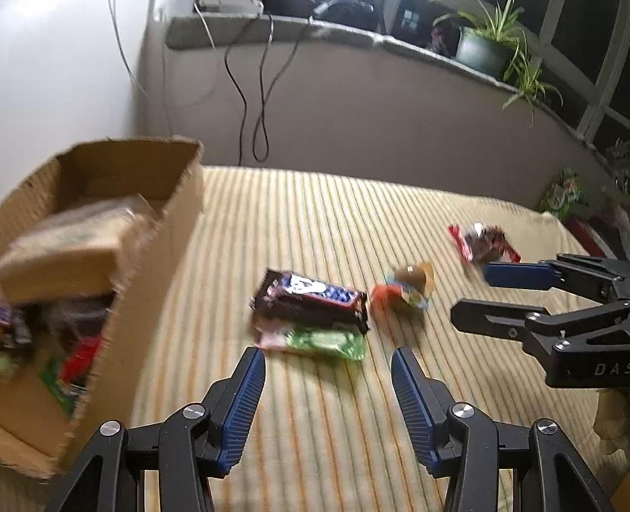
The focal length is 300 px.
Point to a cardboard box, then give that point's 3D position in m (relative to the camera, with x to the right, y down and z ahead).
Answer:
(155,265), at (-0.091, 0.004, 0.154)

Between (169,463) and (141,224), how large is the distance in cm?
15.2

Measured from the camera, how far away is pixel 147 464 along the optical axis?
5.9 cm

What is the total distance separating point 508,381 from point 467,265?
0.131 metres

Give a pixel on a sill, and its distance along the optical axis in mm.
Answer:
[334, 33], 472 mm

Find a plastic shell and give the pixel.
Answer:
(409, 287)

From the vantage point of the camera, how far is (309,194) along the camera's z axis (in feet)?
1.028

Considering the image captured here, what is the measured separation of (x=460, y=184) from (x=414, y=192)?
19.14 inches

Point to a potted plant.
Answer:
(484, 38)

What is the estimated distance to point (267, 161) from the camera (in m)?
0.657

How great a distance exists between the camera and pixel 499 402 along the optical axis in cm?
16.7

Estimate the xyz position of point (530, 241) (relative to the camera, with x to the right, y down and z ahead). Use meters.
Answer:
(0.308, -0.026, 0.348)

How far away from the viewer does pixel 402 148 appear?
664 mm

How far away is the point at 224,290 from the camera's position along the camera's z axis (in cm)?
20.5

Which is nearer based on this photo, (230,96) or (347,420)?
(347,420)

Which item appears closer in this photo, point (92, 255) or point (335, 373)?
point (92, 255)

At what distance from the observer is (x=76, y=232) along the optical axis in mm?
139

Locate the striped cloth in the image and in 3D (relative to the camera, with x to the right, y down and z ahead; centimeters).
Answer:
(334,464), at (0.9, 10.9, 12.9)

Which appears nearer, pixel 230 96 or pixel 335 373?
pixel 335 373

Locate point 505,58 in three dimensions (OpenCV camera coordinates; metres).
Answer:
(0.472, -0.516, 0.518)

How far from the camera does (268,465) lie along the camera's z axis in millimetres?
123

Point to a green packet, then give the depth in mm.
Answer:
[325, 344], 175 mm

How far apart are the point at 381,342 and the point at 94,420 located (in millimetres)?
178
